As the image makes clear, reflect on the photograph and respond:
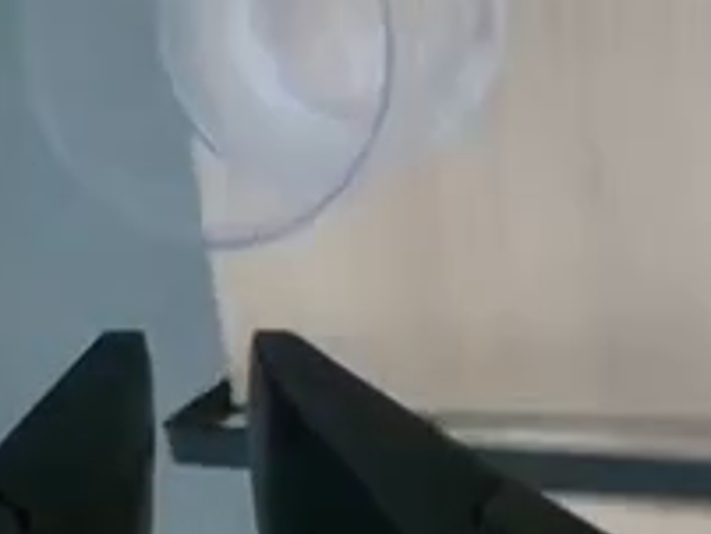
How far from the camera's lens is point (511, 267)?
0.890 ft

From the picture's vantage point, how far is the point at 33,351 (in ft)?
5.021

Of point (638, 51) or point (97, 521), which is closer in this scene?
point (97, 521)

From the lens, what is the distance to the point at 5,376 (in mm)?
1564

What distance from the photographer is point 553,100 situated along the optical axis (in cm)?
25.7

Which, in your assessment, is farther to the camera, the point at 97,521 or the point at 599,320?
the point at 599,320

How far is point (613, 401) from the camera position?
0.272m

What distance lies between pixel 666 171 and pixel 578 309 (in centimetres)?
3.6

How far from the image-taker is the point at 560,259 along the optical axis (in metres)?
0.267

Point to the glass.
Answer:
(284,40)

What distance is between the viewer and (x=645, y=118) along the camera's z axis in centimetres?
25.2

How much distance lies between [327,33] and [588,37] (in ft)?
0.190

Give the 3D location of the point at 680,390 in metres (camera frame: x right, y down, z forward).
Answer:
(0.066, 0.026, 0.266)

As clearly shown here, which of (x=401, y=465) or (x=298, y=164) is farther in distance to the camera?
(x=298, y=164)

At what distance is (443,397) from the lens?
11.28 inches

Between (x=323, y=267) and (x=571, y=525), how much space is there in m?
0.217

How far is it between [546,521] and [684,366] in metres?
0.198

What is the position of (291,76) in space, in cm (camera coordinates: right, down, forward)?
(-1.6, -4.6, 27.6)
